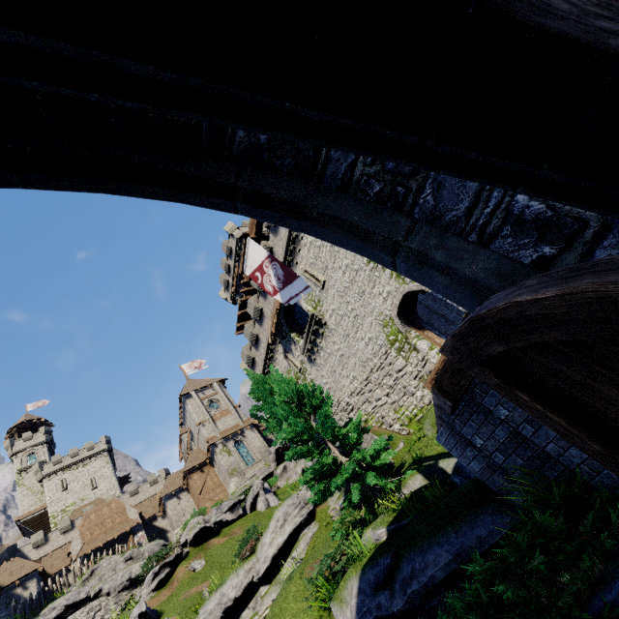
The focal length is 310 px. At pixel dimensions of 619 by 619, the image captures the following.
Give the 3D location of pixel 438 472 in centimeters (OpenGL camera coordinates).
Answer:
(455, -575, -1091)

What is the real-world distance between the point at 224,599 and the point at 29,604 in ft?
74.3

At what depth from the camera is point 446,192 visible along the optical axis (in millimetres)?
2354

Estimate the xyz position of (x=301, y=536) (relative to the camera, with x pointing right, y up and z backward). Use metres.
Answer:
(-0.40, -11.00, -15.01)

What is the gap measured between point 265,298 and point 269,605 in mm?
20291

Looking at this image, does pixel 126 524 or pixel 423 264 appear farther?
pixel 126 524

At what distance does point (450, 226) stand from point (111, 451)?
79142mm

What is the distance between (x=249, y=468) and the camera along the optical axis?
3741 centimetres

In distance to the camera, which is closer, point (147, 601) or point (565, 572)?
point (565, 572)

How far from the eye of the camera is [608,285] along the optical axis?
977 mm

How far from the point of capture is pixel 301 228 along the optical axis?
3.01 m

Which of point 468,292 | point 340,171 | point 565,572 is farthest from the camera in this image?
point 565,572

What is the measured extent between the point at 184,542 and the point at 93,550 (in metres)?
17.3

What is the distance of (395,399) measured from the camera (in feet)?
61.6

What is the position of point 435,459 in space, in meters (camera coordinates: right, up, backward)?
(4.73, -5.64, -11.61)

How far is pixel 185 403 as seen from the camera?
43.8 m

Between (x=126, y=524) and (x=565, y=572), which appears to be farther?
(x=126, y=524)

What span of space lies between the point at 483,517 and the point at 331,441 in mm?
8162

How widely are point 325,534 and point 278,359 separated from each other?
16.5 meters

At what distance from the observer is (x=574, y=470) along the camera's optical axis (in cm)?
418

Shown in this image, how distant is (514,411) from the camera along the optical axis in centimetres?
459

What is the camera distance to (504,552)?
156 inches

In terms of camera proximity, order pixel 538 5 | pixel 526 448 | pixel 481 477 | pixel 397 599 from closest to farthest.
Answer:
pixel 538 5, pixel 526 448, pixel 481 477, pixel 397 599
